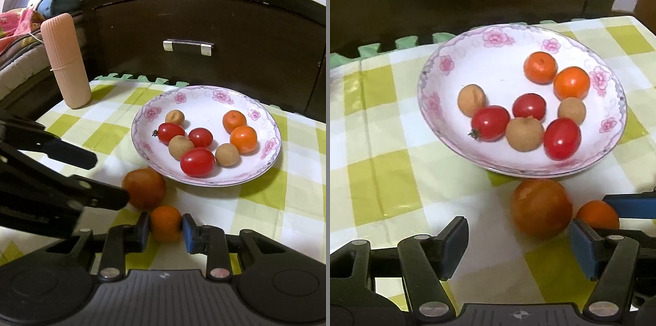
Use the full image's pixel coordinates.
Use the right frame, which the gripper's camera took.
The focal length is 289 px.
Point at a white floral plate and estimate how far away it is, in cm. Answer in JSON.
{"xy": [432, 71], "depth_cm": 24.2}
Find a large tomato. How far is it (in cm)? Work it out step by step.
Position in the image: (541, 207)
Edge pixels: (510, 209), (572, 209)
Apparent size = 572 − 510 = 62 px
Physical size ≈ 4.3 cm
Distance = focal length × physical size / apparent size = 289 × 4.3 / 62 = 20.0 cm
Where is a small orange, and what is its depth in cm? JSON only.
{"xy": [594, 213], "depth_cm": 19.1}
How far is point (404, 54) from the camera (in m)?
0.289
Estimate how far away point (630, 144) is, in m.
0.268
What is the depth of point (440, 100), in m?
0.241
